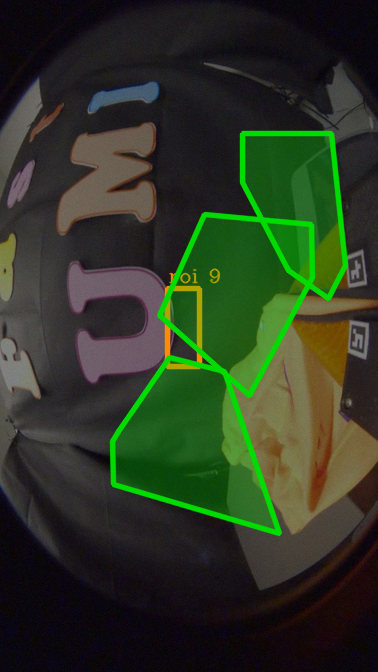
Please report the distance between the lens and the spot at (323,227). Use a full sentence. By my estimate, the spot at (323,227) is 265 mm from the camera.
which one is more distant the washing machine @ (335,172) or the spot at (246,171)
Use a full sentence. Depth comparison of the washing machine @ (335,172) and the spot at (246,171): the farther is the spot at (246,171).
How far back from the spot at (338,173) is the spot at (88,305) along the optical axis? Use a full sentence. The spot at (88,305) is more remote from the camera than the spot at (338,173) by 305 mm.
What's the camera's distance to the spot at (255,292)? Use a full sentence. Along the camera's viewing axis, the spot at (255,292) is 509 mm out.
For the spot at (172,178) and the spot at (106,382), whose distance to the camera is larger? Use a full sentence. In terms of distance to the camera, between the spot at (172,178) and the spot at (106,382) the larger belongs to the spot at (106,382).
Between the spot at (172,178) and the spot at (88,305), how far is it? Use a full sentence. In the real scene, the spot at (88,305) and the spot at (172,178) are separated by 401 mm, point to point.
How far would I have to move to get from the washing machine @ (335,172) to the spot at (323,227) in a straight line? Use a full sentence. From the washing machine @ (335,172) to the spot at (323,227) it is 113 mm.
